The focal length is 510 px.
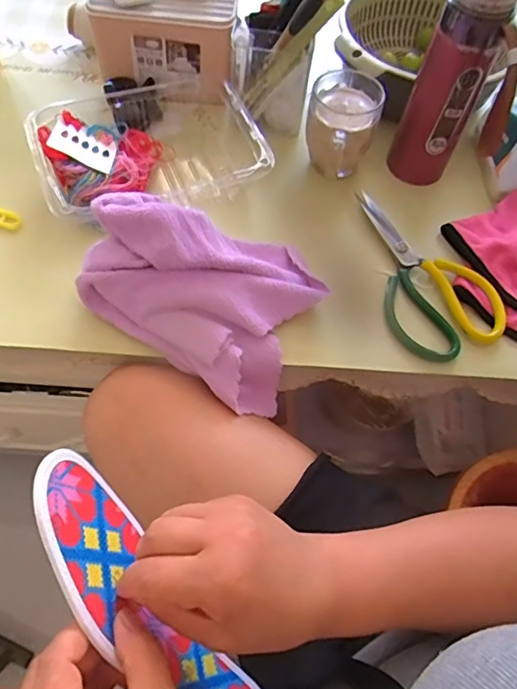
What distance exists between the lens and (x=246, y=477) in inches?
16.88

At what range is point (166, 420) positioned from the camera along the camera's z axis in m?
0.441

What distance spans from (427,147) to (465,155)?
0.066 meters

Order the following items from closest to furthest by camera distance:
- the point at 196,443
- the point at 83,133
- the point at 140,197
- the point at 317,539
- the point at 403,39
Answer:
1. the point at 317,539
2. the point at 196,443
3. the point at 140,197
4. the point at 83,133
5. the point at 403,39

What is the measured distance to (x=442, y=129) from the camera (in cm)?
53.6

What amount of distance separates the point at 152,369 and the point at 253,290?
4.62 inches

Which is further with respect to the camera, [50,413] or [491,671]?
[50,413]

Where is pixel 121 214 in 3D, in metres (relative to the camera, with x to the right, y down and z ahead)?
(-0.117, -0.111, 0.440)

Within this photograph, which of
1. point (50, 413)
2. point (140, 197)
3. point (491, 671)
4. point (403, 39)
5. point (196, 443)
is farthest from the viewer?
point (403, 39)

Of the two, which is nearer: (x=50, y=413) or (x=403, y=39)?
(x=50, y=413)

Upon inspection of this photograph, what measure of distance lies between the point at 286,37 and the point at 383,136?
0.161 metres

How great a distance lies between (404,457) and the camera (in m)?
0.813

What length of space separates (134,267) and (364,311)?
22.5cm

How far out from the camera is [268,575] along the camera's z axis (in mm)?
270

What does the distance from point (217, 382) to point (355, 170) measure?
0.320 metres

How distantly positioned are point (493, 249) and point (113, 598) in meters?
0.469

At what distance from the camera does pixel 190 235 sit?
1.488ft

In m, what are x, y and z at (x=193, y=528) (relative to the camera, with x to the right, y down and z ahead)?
(-0.036, 0.101, 0.283)

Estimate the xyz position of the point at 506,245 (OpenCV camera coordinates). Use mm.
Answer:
(254, -102, 527)

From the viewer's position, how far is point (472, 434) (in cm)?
79.8

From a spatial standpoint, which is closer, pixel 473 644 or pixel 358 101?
pixel 473 644

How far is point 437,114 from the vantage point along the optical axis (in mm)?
524

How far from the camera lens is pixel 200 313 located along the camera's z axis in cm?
45.8
